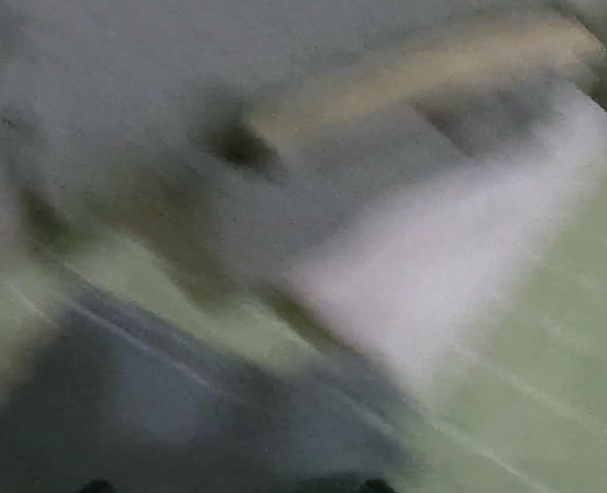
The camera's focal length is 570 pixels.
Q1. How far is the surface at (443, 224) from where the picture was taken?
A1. 24.9 cm.

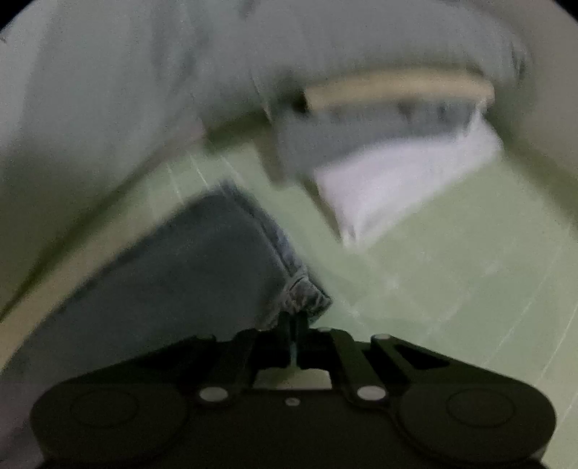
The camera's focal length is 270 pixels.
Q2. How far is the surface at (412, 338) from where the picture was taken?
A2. 15.9 cm.

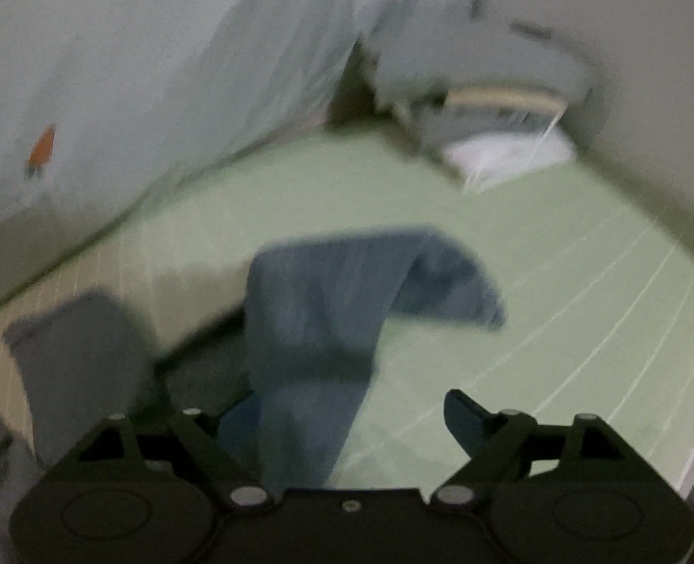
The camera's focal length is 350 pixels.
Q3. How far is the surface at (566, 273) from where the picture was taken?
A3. 28.4 cm.

